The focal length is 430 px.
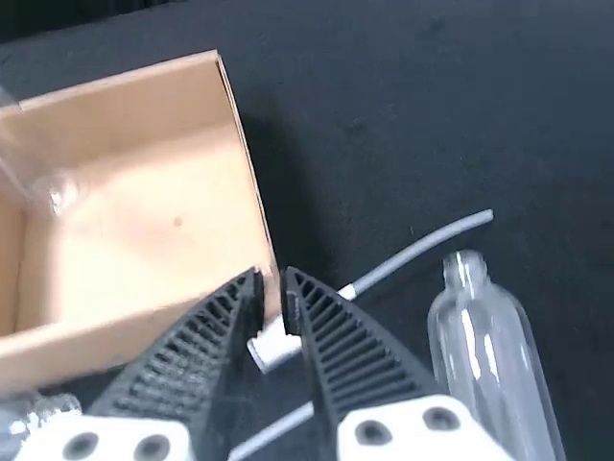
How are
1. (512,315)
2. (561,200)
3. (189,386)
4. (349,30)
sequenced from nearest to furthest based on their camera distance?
(189,386) < (512,315) < (561,200) < (349,30)

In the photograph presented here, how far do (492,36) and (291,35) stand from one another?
0.481 feet

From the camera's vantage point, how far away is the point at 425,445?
7.4 cm

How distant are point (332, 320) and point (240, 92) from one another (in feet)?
0.80

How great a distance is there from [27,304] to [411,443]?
248 millimetres

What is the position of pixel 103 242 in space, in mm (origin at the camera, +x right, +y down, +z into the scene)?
(-120, 11, 264)

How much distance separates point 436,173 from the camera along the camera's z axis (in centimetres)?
25.9

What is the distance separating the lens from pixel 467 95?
0.28 meters

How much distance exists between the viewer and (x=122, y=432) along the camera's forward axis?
0.07 meters

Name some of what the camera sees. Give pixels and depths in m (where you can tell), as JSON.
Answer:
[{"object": "grey tube", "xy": [422, 247], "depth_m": 0.237}, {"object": "box wall", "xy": [246, 145]}, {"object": "open bottle", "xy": [480, 326], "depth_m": 0.180}]

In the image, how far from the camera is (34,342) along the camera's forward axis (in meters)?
0.18

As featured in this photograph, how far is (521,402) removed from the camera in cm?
16.2

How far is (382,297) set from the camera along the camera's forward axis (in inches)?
8.94

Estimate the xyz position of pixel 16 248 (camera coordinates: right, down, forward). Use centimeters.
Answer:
(-17.3, 1.4, 26.4)

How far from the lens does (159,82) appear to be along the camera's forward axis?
25.1 cm

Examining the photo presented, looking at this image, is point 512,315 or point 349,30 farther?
point 349,30

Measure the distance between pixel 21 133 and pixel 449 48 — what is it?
28.3 cm
